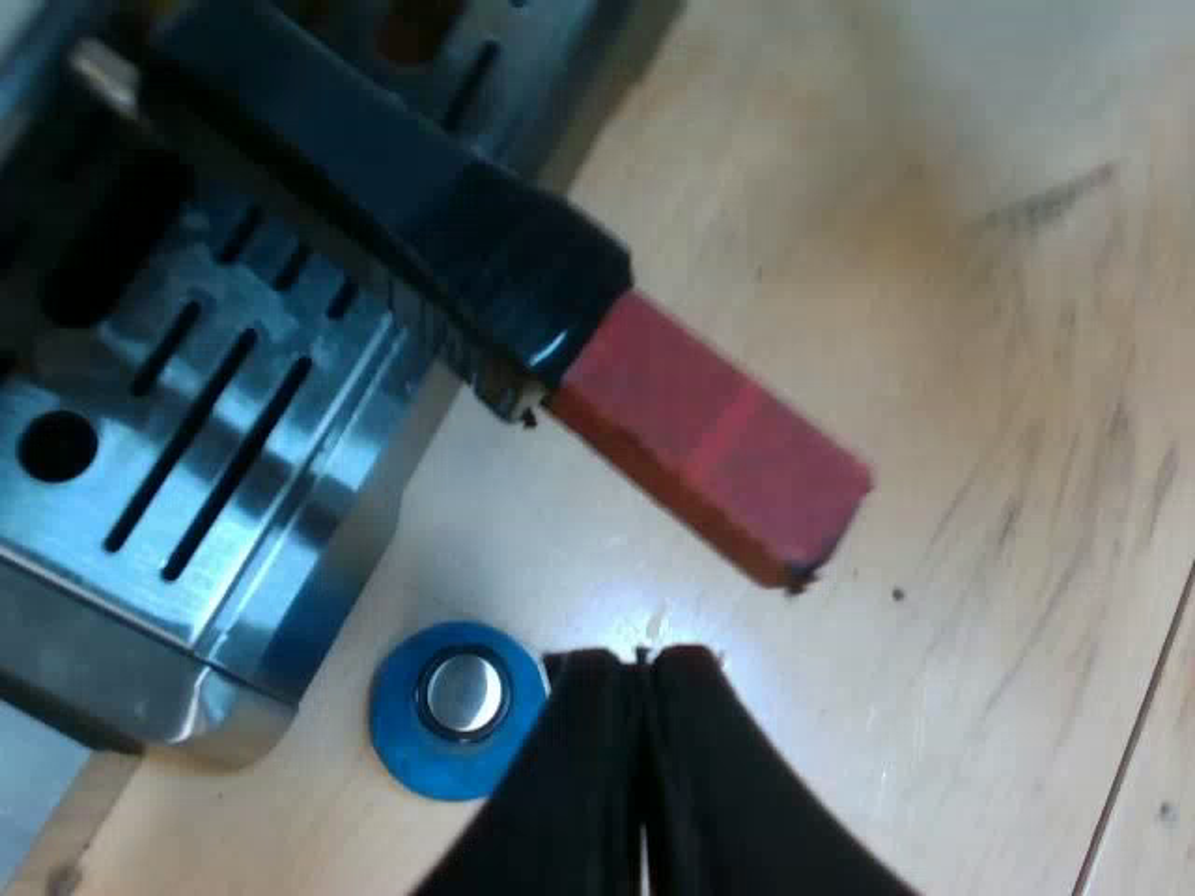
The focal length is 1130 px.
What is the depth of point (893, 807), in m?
0.35
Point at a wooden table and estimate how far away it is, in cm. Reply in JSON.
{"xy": [971, 280], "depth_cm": 39.6}
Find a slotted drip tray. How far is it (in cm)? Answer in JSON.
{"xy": [206, 430], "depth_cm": 28.9}
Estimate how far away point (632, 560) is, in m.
0.35
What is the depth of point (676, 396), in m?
0.16
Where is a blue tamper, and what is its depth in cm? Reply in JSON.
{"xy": [458, 706], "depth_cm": 26.9}
